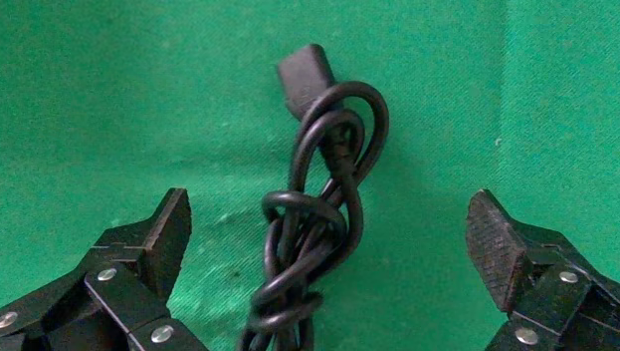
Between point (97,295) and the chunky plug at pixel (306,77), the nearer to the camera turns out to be point (97,295).
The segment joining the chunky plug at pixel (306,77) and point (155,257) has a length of 10.4 cm.
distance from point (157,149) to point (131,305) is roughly 12.8 cm
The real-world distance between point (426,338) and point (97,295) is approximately 17.9 cm.
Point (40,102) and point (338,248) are 15.9 cm apart.
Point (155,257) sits 12.1 cm from the camera.
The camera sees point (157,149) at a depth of 21.0 cm.
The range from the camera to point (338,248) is 19.4 cm.
